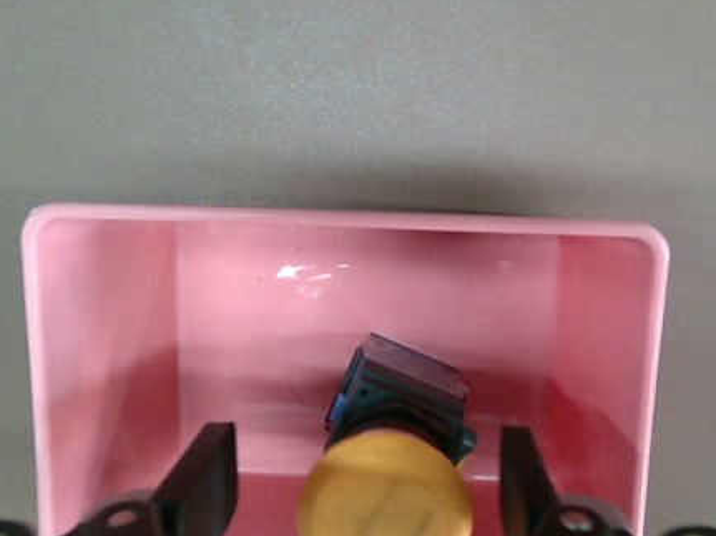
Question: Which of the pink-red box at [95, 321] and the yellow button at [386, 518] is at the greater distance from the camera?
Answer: The pink-red box is farther.

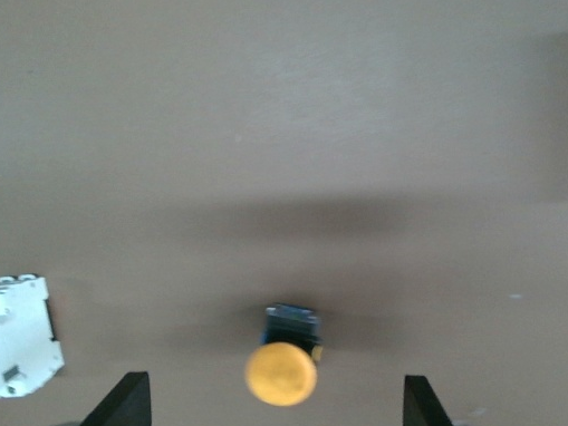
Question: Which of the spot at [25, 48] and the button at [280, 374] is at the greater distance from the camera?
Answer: The spot at [25, 48] is farther.

